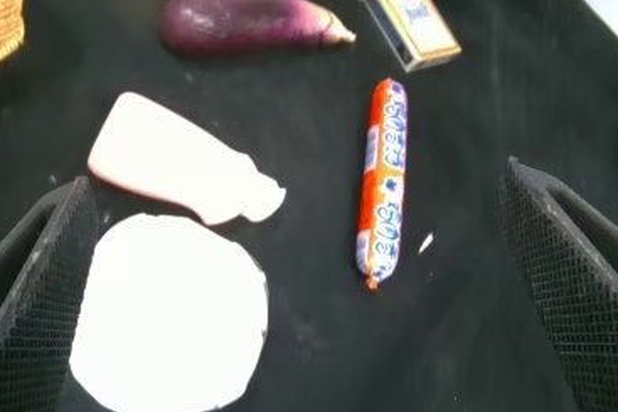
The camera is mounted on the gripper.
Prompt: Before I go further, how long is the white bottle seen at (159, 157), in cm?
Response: 11.1 centimetres.

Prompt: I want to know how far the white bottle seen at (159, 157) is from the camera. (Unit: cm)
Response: 30.4 centimetres.

